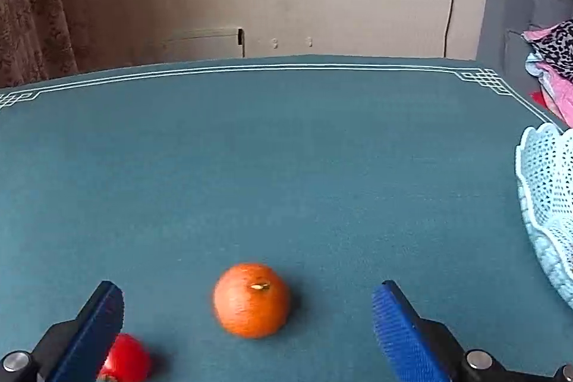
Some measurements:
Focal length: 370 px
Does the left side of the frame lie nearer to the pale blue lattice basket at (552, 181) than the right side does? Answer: no
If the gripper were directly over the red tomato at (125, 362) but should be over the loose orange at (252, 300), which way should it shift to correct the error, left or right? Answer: right
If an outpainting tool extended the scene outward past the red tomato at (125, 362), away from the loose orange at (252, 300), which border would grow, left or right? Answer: left
